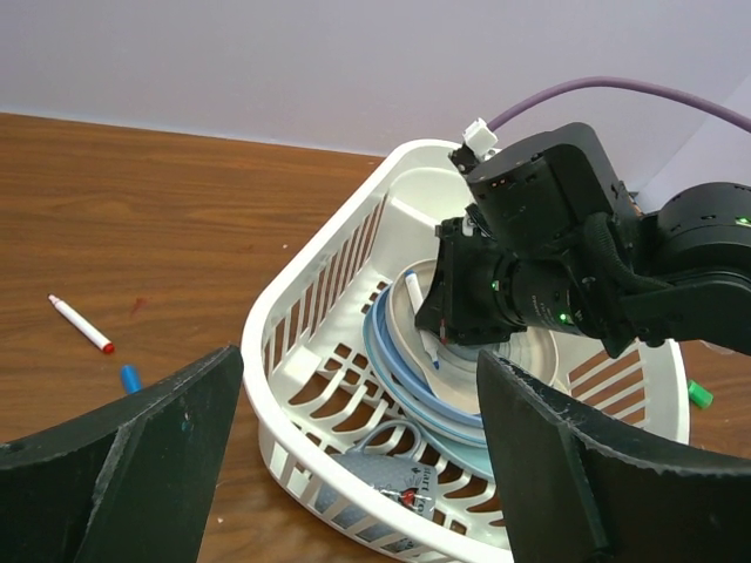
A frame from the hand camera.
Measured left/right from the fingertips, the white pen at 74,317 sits 0.276 m to the left.
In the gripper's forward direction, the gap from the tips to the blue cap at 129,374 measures 0.129 m.
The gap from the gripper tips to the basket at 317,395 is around 0.315 m.
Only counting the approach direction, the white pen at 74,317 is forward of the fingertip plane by 0.178 m.
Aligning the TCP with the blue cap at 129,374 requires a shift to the left.
